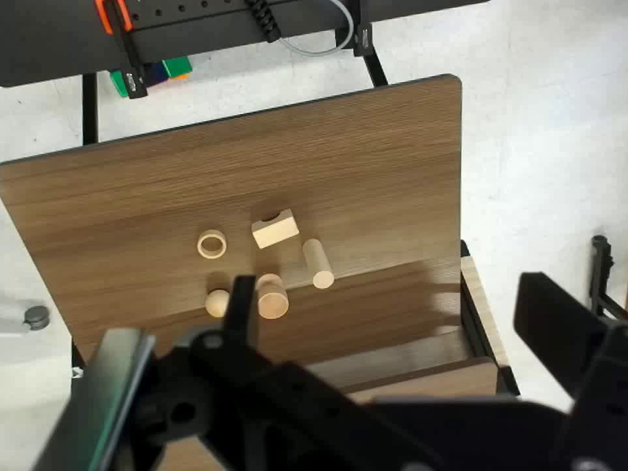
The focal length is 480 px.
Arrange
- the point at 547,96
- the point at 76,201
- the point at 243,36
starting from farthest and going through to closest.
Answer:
the point at 547,96 → the point at 76,201 → the point at 243,36

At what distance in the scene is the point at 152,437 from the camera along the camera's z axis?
0.109 metres

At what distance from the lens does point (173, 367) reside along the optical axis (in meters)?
0.110

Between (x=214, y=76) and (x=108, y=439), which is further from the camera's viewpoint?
(x=214, y=76)

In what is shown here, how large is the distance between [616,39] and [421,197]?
103.8 centimetres

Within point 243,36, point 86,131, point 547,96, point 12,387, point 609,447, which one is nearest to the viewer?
point 609,447

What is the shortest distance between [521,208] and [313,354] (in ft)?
3.404

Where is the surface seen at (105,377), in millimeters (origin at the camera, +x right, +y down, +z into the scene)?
(-43, 29, 98)

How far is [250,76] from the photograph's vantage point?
123.8cm

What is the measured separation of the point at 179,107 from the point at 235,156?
2.281 ft

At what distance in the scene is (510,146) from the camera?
1.449 m

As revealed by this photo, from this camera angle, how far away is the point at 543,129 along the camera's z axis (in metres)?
1.435

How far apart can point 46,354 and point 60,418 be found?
1.790 meters

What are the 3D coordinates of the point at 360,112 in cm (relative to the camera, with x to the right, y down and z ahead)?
(6.1, -16.2, 63.2)

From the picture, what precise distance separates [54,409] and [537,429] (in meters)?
2.010

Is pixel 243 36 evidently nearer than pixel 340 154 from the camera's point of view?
Yes

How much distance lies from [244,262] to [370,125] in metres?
0.273

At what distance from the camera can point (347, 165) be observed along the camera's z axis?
0.670m

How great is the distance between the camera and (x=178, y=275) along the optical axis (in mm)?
717

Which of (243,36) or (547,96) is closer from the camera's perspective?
(243,36)

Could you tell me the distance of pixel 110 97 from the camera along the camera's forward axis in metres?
1.223

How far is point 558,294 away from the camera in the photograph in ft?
0.461

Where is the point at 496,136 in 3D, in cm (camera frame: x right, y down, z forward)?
(54.0, -29.3, 142.5)
